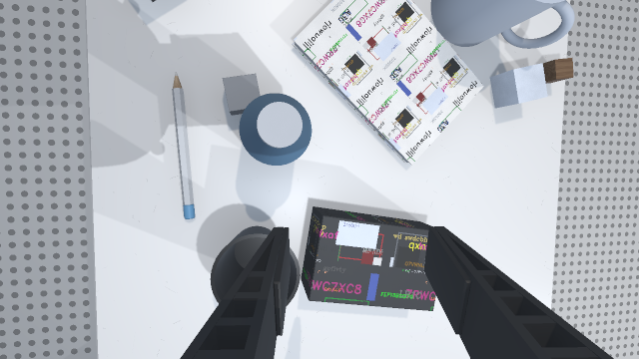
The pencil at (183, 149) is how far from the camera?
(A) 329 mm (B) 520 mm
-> A
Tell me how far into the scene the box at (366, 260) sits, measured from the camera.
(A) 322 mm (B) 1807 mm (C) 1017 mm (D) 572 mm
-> A
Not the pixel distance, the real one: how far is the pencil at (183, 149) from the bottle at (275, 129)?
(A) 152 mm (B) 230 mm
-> A
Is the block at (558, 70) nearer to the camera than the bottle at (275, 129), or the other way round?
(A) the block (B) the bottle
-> B
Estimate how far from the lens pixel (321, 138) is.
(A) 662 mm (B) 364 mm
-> B
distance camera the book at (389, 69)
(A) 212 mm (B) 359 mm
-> B
